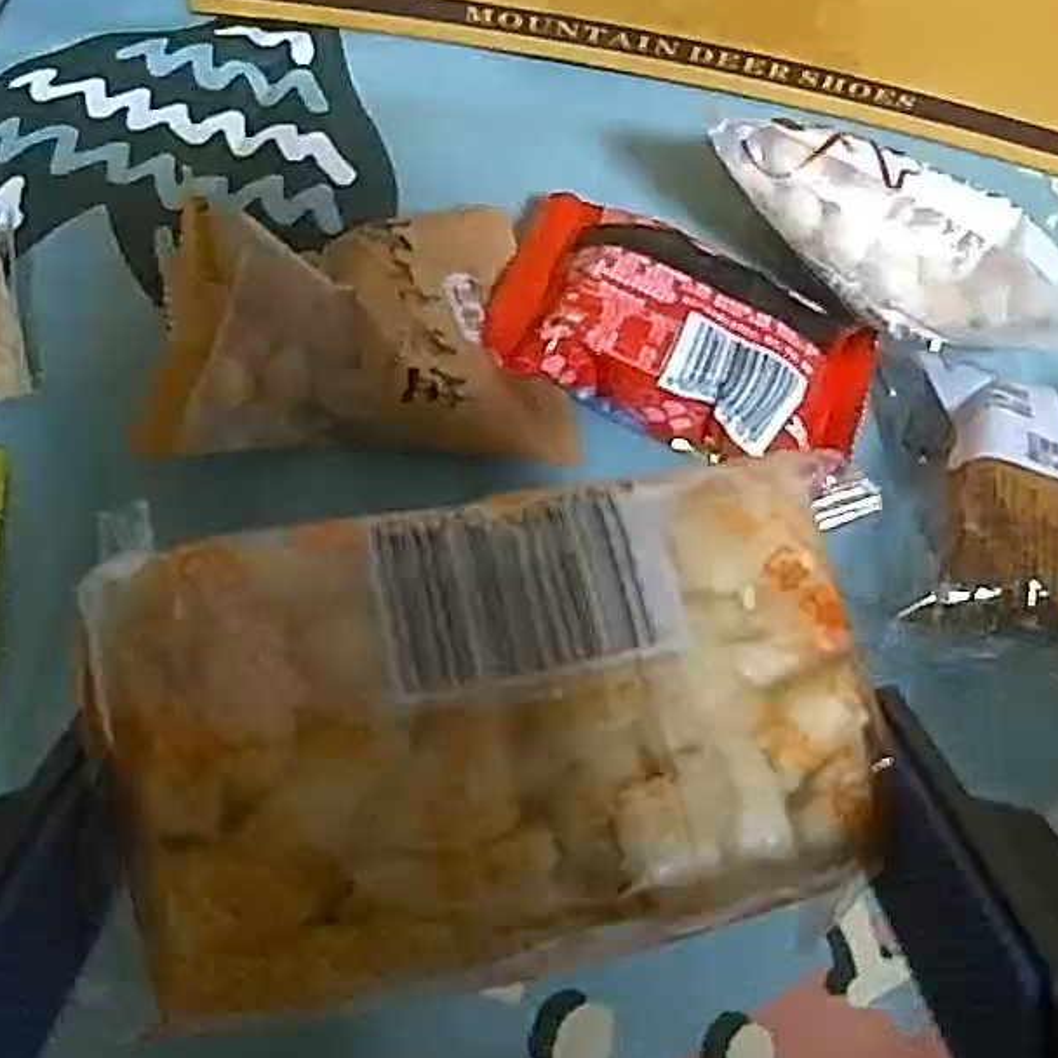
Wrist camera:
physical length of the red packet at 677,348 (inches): 3
